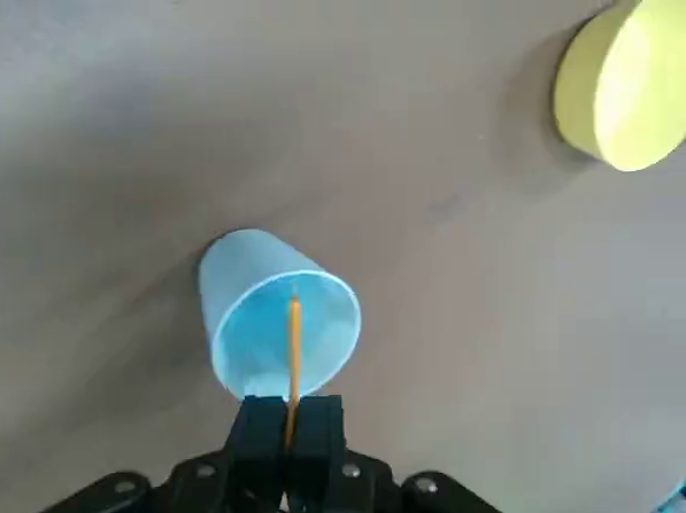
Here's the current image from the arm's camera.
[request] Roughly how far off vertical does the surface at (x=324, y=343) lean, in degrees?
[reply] 6°
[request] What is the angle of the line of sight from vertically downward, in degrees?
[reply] 33°
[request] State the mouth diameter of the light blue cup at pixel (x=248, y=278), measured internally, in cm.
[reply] 6.9 cm
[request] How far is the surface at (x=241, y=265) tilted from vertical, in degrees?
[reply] 7°
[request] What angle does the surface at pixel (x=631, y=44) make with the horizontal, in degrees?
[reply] 15°
